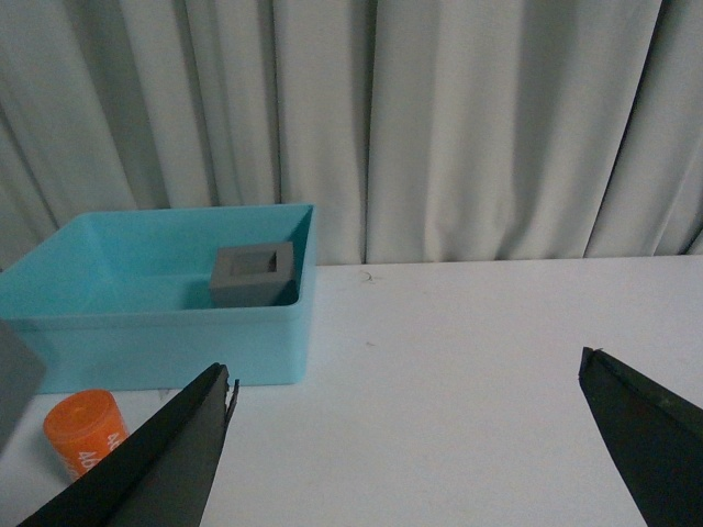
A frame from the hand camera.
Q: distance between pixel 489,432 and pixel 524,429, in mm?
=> 32 millimetres
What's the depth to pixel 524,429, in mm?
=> 387 millimetres
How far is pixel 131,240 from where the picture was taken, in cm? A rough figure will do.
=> 59 centimetres
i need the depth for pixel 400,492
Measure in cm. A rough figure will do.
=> 34 centimetres
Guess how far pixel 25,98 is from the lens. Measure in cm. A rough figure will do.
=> 49 centimetres
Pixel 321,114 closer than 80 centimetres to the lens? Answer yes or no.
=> Yes
